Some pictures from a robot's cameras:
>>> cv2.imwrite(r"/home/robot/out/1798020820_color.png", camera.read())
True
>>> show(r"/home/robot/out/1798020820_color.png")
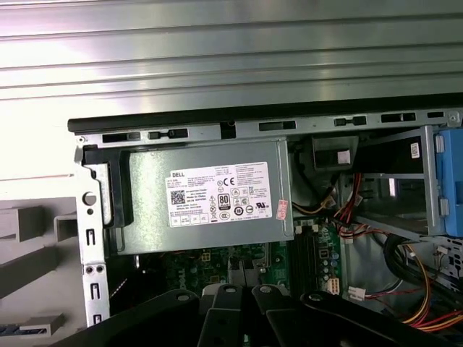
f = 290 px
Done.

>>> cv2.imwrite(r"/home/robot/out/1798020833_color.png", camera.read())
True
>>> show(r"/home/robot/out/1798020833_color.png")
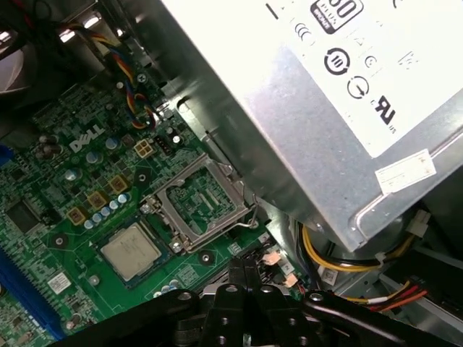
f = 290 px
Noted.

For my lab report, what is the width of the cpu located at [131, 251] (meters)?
0.03
